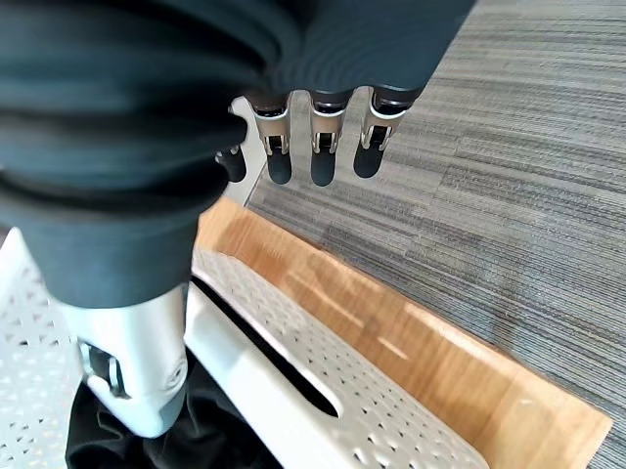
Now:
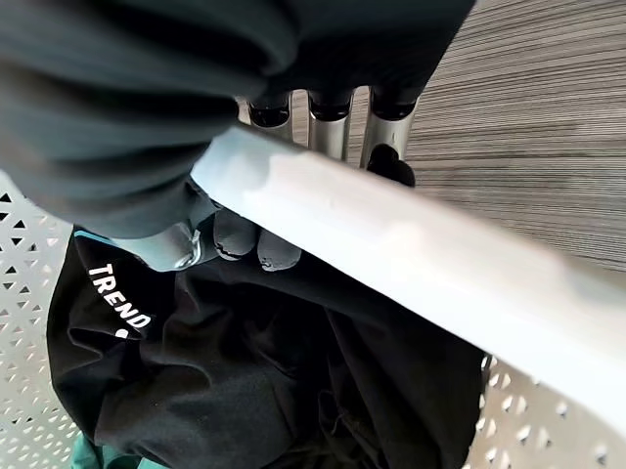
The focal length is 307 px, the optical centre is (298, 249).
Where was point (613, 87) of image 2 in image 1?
out of view
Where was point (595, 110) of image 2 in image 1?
out of view
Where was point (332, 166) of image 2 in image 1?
moved
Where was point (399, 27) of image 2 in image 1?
on the gripper
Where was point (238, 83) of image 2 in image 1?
on the gripper
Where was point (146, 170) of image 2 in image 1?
on the gripper
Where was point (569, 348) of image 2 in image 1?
out of view
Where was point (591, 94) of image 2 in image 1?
out of view
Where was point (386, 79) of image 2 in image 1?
on the gripper
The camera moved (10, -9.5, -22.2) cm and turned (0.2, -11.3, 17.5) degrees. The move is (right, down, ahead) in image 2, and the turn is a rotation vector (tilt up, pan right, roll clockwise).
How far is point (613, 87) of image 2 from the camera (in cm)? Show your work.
In image 1: out of view, so can't triangulate
Estimated depth ≈ 41.2 cm
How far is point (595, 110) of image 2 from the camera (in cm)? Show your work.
In image 1: out of view, so can't triangulate
Estimated depth ≈ 43.0 cm
